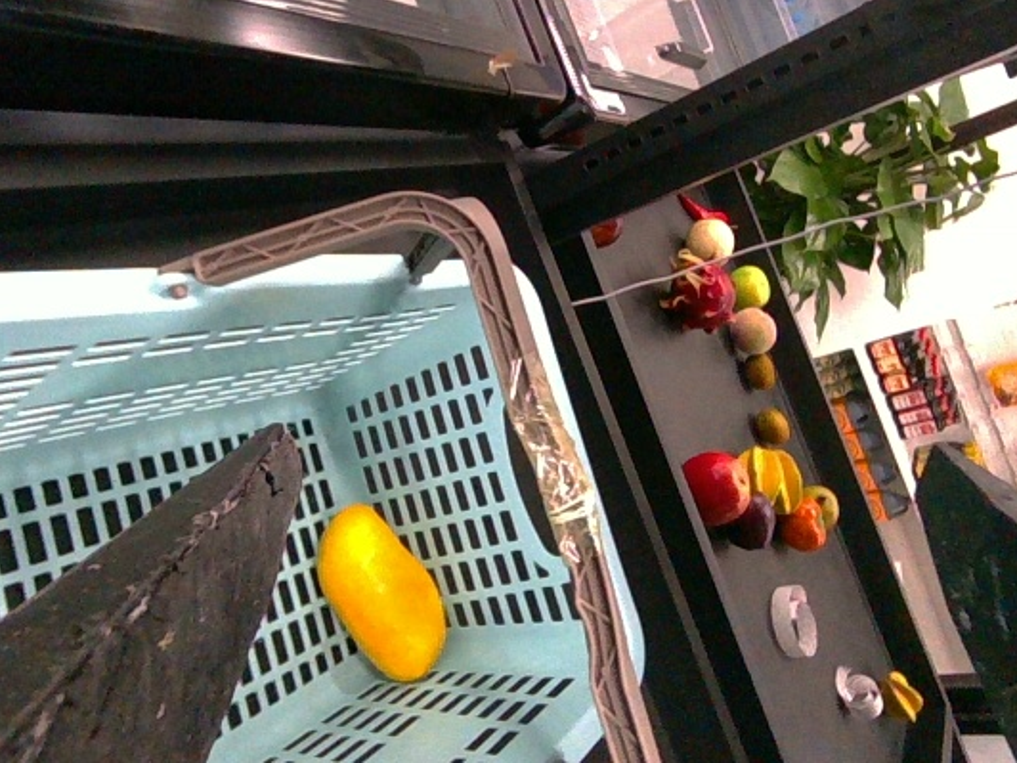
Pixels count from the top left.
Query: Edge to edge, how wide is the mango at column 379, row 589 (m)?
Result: Approx. 0.066 m
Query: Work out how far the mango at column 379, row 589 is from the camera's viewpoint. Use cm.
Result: Approx. 51.5 cm
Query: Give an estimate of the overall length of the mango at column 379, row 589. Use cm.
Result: Approx. 12.1 cm
